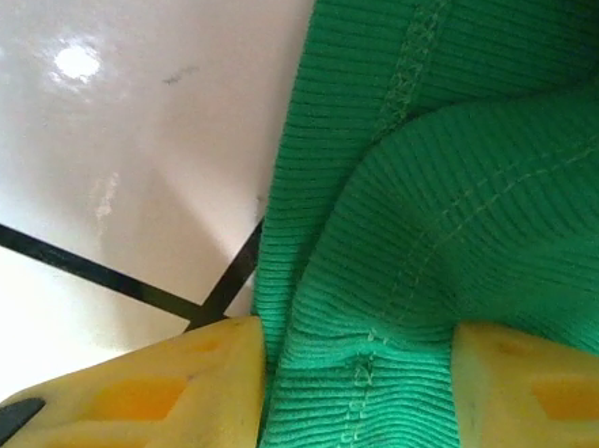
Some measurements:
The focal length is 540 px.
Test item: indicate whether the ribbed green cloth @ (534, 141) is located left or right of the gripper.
Right.

